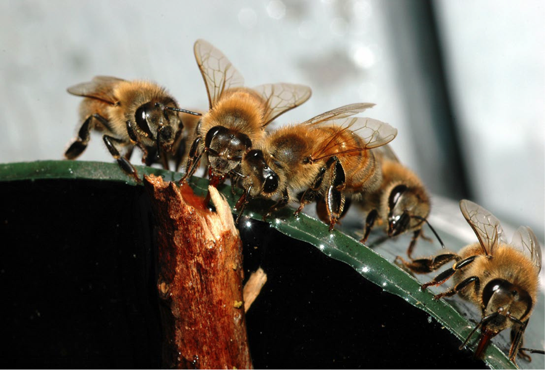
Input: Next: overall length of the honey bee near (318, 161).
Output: 1.4 cm
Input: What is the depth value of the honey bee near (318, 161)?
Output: 8.5 cm
